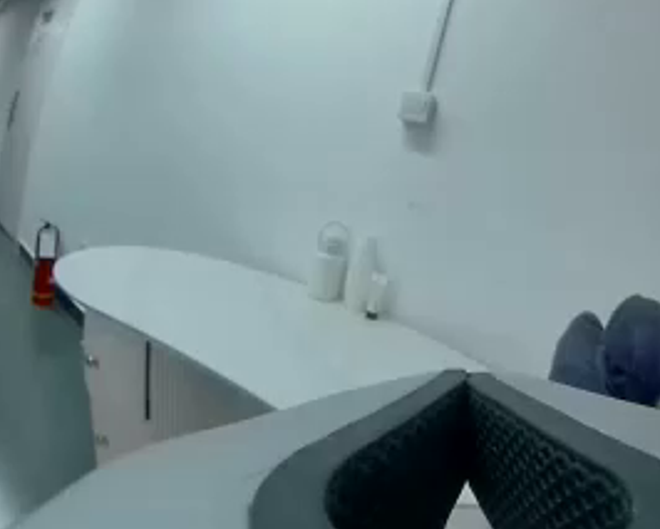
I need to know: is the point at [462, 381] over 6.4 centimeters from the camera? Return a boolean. True
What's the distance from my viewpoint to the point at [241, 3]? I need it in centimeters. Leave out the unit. 135.8
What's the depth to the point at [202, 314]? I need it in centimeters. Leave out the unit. 83.3
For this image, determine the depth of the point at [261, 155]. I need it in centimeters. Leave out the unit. 128.2
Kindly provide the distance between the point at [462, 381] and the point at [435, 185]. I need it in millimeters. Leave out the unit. 906
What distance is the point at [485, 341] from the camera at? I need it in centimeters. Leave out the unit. 89.8
